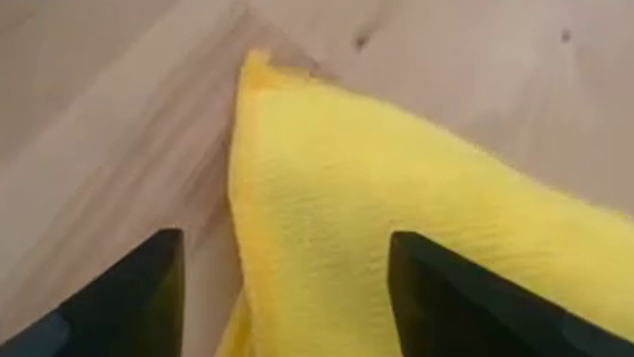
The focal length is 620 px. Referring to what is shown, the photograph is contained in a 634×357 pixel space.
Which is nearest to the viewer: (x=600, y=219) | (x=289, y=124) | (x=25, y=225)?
(x=25, y=225)

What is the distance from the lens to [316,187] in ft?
0.464

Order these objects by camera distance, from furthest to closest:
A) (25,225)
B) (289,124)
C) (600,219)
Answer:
(600,219) → (289,124) → (25,225)

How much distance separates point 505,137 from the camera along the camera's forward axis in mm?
182

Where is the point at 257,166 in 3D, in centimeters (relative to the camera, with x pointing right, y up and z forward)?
(-1.4, 0.3, 14.0)

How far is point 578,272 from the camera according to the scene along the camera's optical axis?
0.156 m

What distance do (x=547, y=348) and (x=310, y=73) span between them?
108 millimetres

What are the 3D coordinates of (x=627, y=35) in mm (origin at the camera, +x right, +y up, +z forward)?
(100, 47, 219)

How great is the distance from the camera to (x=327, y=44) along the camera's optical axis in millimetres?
169

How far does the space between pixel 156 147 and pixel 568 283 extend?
0.333 ft

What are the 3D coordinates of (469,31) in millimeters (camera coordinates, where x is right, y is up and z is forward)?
(44, 44, 191)

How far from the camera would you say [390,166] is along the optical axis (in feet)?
0.484

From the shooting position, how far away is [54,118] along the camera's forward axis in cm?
13.4

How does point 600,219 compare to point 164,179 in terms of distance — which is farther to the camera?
point 600,219

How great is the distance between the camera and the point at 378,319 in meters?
0.139

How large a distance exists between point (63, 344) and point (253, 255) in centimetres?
7.3

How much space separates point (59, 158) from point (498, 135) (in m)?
0.118

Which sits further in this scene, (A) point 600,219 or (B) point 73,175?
(A) point 600,219

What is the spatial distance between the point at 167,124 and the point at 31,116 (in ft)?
0.104

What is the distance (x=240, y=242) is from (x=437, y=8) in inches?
3.89

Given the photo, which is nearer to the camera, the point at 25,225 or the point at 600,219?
the point at 25,225

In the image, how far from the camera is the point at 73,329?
2.62 inches

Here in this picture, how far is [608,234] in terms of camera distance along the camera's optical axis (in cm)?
16.5
